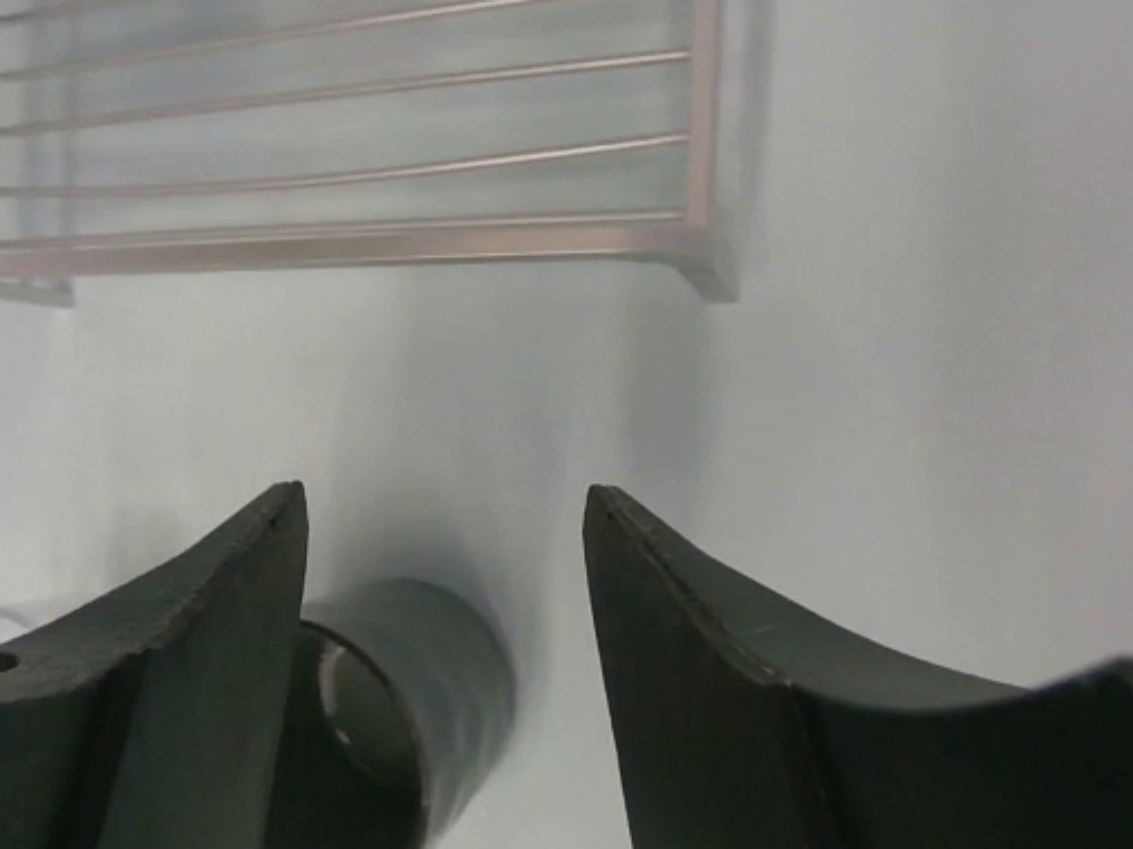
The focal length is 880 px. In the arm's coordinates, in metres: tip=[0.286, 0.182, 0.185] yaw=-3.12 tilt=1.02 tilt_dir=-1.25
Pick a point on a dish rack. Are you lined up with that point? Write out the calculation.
Dish rack: at (213, 61)
Spot straight below the gripper: (657, 476)
Gap right in the picture ~ -0.178 m
Gap up in the picture ~ 0.173 m
Picture right, in the arm's axes = (cos(yaw), sin(yaw)) = (cos(-3.12), sin(-3.12)) = (-1.000, -0.022)
Picture up, in the arm's axes = (-sin(yaw), cos(yaw)) = (0.022, -1.000)
Move = gap right * picture right + gap up * picture up = -0.178 * (-1.000, -0.022) + 0.173 * (0.022, -1.000) = (0.182, -0.169) m
New position = tip + move = (0.286, 0.182) + (0.182, -0.169) = (0.468, 0.013) m
Length of the move = sqrt(0.182**2 + (-0.169)**2) = 0.248 m
Lined up (within 0.02 m)? 0.248 >= 0.02, so no
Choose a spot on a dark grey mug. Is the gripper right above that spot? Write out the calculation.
Dark grey mug: at (404, 682)
Spot straight below the gripper: (657, 476)
Gap right in the picture ~ -0.057 m
Gap up in the picture ~ -0.058 m
Picture right, in the arm's axes = (cos(yaw), sin(yaw)) = (cos(-3.12), sin(-3.12)) = (-1.000, -0.022)
Picture up, in the arm's axes = (-sin(yaw), cos(yaw)) = (0.022, -1.000)
Move = gap right * picture right + gap up * picture up = -0.057 * (-1.000, -0.022) + (-0.058) * (0.022, -1.000) = (0.056, 0.059) m
New position = tip + move = (0.286, 0.182) + (0.056, 0.059) = (0.342, 0.241) m
Length of the move = sqrt(0.056**2 + 0.059**2) = 0.081 m
Lined up (within 0.02 m)? 0.081 >= 0.02, so no
